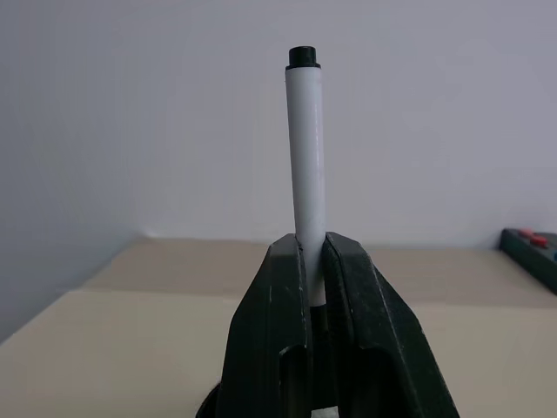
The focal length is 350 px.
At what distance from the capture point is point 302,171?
90mm

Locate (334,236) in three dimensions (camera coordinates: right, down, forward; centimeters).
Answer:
(1.5, 0.7, 9.4)

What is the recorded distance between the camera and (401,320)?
63 millimetres

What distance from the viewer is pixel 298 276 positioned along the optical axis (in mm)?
74

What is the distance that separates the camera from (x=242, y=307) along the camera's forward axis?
0.067 meters

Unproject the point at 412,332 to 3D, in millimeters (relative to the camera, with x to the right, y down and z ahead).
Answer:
(24, 22, 62)

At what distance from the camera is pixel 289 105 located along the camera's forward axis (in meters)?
0.091

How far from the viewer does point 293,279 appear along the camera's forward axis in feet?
0.239

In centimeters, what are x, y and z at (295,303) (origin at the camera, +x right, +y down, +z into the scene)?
(0.3, 1.7, 6.5)

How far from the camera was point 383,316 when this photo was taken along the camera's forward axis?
0.207 feet

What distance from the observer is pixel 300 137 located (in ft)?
0.293

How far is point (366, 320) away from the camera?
0.062m
